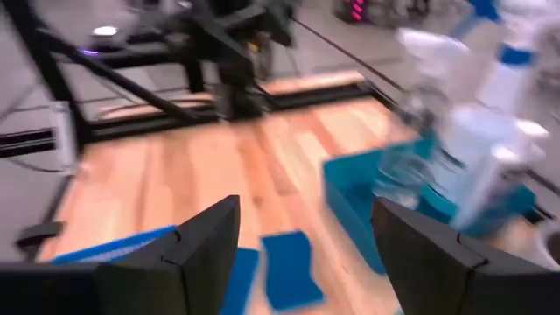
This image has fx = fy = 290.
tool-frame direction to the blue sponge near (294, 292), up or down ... down
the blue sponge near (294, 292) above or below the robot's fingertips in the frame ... below
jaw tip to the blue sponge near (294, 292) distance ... 289 millimetres
